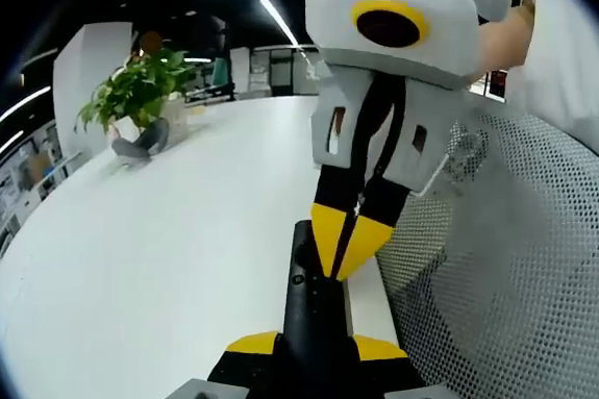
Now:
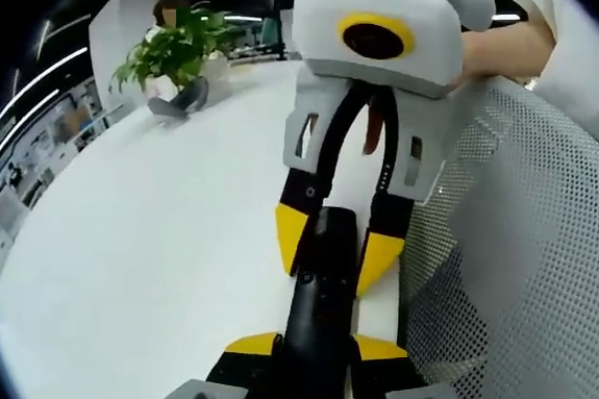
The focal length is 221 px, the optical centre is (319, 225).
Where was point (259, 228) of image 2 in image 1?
[240, 253]
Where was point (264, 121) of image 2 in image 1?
[226, 158]
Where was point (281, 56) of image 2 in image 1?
[231, 97]
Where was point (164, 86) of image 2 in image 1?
[125, 128]
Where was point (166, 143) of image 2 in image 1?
[132, 184]
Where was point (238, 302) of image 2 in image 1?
[232, 323]
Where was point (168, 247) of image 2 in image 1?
[150, 281]
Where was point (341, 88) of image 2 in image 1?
moved
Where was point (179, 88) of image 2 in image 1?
[141, 129]
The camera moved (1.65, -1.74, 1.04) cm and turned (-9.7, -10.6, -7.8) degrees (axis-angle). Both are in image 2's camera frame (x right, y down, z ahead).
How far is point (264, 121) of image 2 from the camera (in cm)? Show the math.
Match in image 1: (226, 158)
Lens distortion: too large to triangulate
Estimated depth ≈ 34.9 cm
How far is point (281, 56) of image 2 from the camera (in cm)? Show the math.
Match in image 1: (231, 97)
Lens distortion: too large to triangulate
Estimated depth ≈ 134.0 cm
